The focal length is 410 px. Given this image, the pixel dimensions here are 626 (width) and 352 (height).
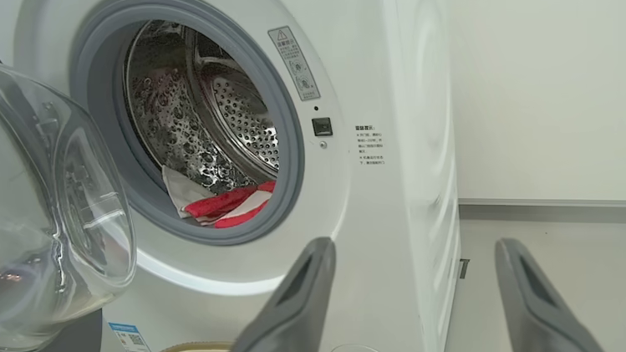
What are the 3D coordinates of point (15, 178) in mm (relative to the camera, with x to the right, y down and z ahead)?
(-242, 5, 394)

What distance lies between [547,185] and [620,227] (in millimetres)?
238

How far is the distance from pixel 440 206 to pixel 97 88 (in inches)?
19.81

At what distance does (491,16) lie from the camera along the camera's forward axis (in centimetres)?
89.8

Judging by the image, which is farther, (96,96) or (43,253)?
(96,96)

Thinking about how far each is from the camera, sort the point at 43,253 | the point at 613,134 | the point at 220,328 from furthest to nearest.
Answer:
the point at 613,134, the point at 220,328, the point at 43,253

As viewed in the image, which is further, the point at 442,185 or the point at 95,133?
the point at 442,185

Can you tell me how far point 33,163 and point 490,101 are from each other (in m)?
0.88

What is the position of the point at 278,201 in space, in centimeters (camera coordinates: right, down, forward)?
(-4.3, 3.2, 55.6)

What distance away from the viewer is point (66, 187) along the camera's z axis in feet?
1.44

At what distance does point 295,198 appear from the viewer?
54.9cm

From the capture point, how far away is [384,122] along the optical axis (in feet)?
1.47

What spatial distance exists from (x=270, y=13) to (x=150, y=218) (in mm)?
357

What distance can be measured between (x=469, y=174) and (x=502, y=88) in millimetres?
233

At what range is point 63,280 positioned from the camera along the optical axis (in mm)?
397

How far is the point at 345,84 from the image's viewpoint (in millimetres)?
447

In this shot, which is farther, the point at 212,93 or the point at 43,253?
the point at 212,93

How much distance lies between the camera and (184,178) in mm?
709

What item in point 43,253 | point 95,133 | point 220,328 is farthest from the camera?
point 220,328

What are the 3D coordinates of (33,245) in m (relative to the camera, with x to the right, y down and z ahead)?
(-0.229, 0.060, 0.385)

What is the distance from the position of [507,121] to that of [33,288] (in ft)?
3.10

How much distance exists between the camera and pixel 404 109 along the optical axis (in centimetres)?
44.7

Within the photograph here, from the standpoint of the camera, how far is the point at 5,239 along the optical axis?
0.37m
